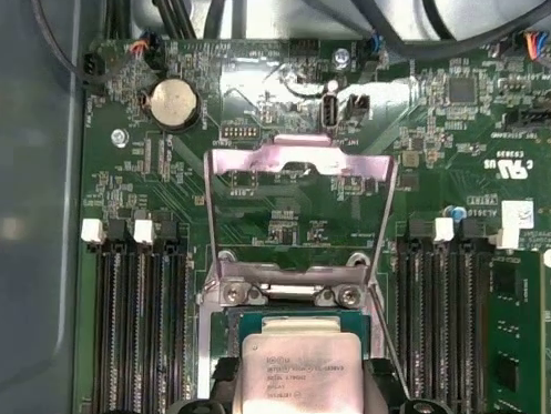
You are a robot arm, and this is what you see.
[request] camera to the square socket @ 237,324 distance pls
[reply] 165 millimetres.
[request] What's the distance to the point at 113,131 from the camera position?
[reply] 187 millimetres.
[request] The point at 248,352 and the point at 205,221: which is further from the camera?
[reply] The point at 205,221.
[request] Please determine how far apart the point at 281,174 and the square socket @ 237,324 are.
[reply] 63 millimetres.
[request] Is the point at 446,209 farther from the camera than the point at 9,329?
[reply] Yep.
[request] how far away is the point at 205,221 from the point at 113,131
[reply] 55 millimetres.
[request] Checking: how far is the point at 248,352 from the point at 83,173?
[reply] 102 millimetres.
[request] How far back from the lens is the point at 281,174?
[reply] 186 millimetres.
